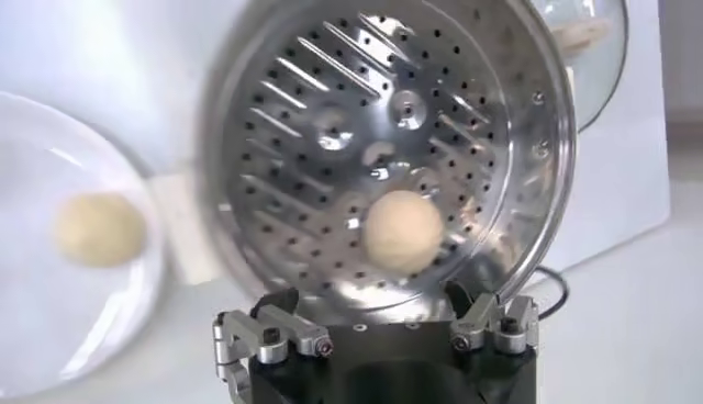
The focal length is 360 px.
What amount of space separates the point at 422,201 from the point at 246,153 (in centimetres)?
15.8

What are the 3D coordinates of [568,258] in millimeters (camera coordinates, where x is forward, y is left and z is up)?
(615, -366, -85)

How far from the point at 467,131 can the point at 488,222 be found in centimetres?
9.5

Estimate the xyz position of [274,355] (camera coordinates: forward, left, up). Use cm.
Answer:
(14.2, 3.2, -5.8)

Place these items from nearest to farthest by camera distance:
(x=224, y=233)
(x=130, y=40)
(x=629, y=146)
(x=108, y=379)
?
(x=224, y=233) < (x=130, y=40) < (x=108, y=379) < (x=629, y=146)

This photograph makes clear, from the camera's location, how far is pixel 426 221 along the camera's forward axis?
31.6 centimetres

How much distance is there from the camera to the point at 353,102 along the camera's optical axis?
0.318 m

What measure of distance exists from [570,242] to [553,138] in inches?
14.49

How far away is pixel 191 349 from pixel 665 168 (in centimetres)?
82.6

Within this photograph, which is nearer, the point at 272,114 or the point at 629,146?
the point at 272,114

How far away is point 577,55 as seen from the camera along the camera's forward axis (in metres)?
0.534

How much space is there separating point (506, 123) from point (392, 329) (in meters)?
0.271

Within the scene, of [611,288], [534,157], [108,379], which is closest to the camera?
[534,157]

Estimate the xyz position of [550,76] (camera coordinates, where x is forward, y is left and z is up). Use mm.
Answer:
(294, -161, 109)

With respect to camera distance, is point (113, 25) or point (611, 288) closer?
point (113, 25)

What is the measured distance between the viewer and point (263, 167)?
1.007 feet

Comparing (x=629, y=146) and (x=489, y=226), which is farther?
(x=629, y=146)

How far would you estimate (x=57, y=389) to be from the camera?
425mm

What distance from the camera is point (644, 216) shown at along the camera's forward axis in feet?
2.112

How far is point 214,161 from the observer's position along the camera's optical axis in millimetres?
237

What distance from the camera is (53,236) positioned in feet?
1.291

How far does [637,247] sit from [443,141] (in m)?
0.497

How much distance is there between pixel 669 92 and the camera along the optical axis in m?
0.838
